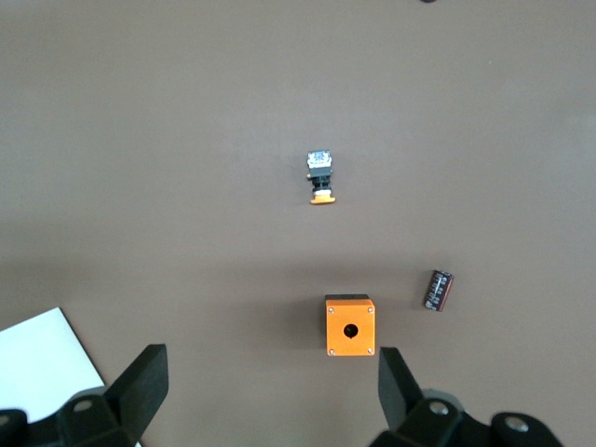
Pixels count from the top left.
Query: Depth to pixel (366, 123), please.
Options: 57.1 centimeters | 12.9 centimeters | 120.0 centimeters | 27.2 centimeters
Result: 57.1 centimeters
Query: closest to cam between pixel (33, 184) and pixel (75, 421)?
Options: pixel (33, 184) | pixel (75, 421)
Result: pixel (75, 421)
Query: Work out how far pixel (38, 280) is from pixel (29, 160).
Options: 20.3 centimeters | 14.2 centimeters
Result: 20.3 centimeters
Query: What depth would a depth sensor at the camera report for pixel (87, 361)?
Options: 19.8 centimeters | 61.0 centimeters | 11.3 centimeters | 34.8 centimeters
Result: 61.0 centimeters
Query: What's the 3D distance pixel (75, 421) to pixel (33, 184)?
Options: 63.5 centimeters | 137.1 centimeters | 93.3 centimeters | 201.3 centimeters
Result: 63.5 centimeters
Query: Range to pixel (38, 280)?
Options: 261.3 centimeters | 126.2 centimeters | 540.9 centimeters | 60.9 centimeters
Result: 60.9 centimeters
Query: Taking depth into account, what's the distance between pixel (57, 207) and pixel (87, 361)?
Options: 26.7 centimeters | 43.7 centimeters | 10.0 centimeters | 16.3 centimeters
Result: 26.7 centimeters
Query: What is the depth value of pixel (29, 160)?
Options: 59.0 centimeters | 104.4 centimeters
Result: 59.0 centimeters
